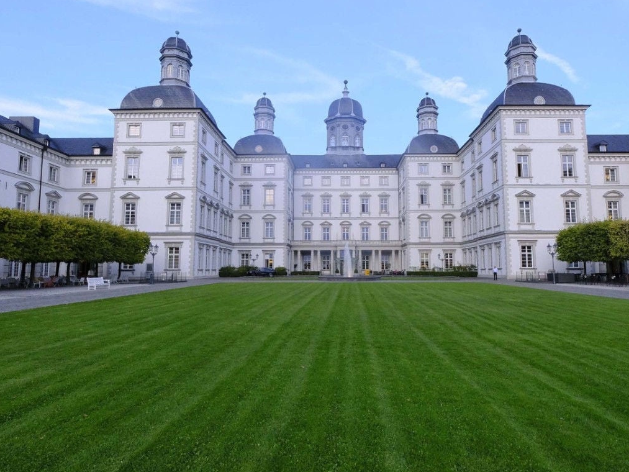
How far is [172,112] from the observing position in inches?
1687

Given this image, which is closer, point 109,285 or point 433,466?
point 433,466

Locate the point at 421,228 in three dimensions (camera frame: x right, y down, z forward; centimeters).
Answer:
(1398, -106, 5686)

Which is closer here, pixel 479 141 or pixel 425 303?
pixel 425 303

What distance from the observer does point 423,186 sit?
57109 mm

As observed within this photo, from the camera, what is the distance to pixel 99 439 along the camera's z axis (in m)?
4.41

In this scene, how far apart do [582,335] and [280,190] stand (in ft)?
168

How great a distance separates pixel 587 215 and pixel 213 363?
41.8 m

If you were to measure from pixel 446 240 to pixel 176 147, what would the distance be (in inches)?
1332

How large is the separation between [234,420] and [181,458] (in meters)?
0.86

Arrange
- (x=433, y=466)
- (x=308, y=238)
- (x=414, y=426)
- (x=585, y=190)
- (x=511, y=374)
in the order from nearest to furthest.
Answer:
(x=433, y=466), (x=414, y=426), (x=511, y=374), (x=585, y=190), (x=308, y=238)

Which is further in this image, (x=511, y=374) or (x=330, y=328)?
(x=330, y=328)

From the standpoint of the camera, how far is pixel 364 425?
461 cm

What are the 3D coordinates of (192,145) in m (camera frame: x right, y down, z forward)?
(-11.13, -8.49, 42.65)

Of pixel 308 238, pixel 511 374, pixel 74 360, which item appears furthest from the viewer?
pixel 308 238

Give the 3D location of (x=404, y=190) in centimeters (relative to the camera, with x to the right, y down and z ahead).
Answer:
(1222, -607, 5910)

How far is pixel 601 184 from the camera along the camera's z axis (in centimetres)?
4349

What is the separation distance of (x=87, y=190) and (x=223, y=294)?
3461 centimetres

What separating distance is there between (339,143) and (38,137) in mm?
41907

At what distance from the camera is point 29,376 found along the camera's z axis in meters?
6.56

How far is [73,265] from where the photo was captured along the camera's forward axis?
4758 cm

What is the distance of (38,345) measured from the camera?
28.6ft

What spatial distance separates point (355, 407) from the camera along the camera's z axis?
5.14 metres
